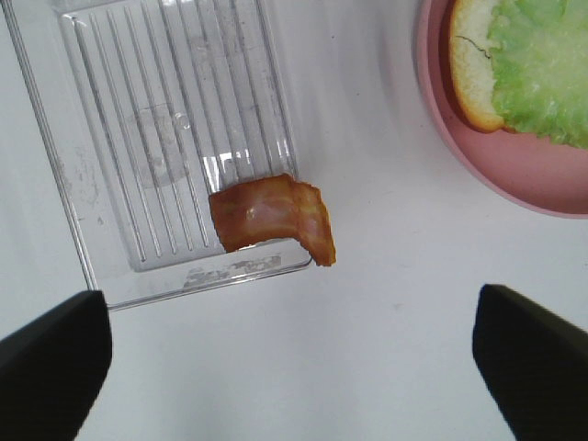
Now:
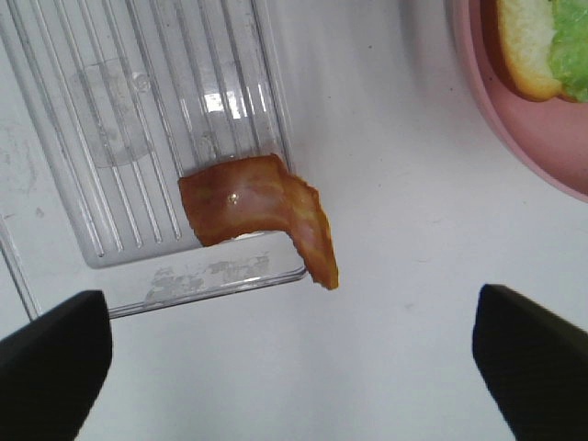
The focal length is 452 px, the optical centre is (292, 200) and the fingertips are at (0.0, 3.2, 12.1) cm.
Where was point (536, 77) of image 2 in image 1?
[483, 114]
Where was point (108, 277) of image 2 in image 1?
[148, 278]
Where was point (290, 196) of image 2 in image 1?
[298, 200]
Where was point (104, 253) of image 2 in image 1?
[145, 258]
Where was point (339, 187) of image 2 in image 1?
[337, 203]
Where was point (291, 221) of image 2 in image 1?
[299, 223]
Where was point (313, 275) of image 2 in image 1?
[316, 260]
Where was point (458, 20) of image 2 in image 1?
[422, 74]
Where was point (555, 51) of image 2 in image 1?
[496, 95]
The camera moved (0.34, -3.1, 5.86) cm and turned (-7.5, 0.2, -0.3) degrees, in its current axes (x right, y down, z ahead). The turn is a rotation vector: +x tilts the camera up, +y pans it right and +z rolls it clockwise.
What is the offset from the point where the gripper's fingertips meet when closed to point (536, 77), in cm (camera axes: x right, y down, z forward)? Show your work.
Match in image 1: (483, 114)
Lens distortion: small
With the camera's turn undone = (483, 114) rotated by (7.5, -0.2, 0.3) degrees = (488, 52)
Shift in x = 488 - 536 = -48 px
Pixels from centre = 488 - 292 = 196 px
Depth = (focal length * move right - pixels from centre * move ahead) / shift = (452 * 0.34 - 196 * 5.86) / (-48) = (153.68 - 1148.56) / (-48) = -994.88 / (-48) = 20.7 cm
Right of the camera = (x - centre x) * depth / focal length = (536 - 292) * 20.7 / 452 = 11.2 cm
Down from the camera = (y - centre y) * depth / focal length = (77 - 200) * 20.7 / 452 = -5.6 cm
Offset = (right, down, depth) - fingertips = (11.2, -5.6, 20.7) - (0.0, 3.2, 12.1) = (11.2, -8.8, 8.6) cm
Would the fingertips close on that exact spot? no
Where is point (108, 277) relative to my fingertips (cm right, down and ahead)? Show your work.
Match in image 1: (148, 278)
Lens distortion: small
With the camera's turn undone = (148, 278) rotated by (7.5, -0.2, 0.3) degrees = (148, 217)
Shift in y = 217 - 277 = -60 px
Pixels from centre = 217 - 200 = 17 px
Depth = (focal length * move down - pixels from centre * move ahead) / shift = (452 * (-3.1) - 17 * 5.86) / (-60) = (-1401.2 - 99.62) / (-60) = -1500.82 / (-60) = 25.0 cm
Right of the camera ≈ -10.0 cm
Down from the camera ≈ 4.3 cm
Offset = (right, down, depth) - fingertips = (-10.0, 4.3, 25.0) - (0.0, 3.2, 12.1) = (-10.0, 1.1, 12.9) cm
Would the fingertips close on that exact spot? no
